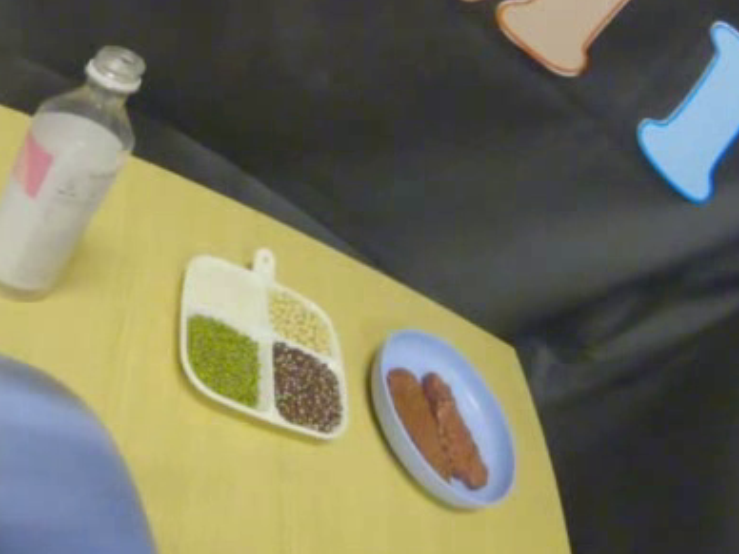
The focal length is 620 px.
From the camera's point of view, is the bottle at x=63, y=179 or the wooden table at x=130, y=332 farther away?
Options: the bottle | the wooden table
the wooden table
Compare the surface at x=395, y=530 with the surface at x=618, y=337: which one is closer to the camera?
Options: the surface at x=395, y=530 | the surface at x=618, y=337
the surface at x=395, y=530
Looking at this photo, is the surface at x=261, y=200 or the surface at x=233, y=423 farther from where the picture was taken?
Options: the surface at x=261, y=200 | the surface at x=233, y=423
the surface at x=261, y=200
For this image, determine the depth of the surface at x=27, y=174.
Options: 313 mm | 211 mm
313 mm
Is the surface at x=505, y=221 at a shallower depth than the surface at x=139, y=410?
Options: No | Yes
No
Calculate the distance from the wooden table at x=130, y=332 to the bottle at x=63, y=179.
Options: 151 mm | 250 mm
151 mm
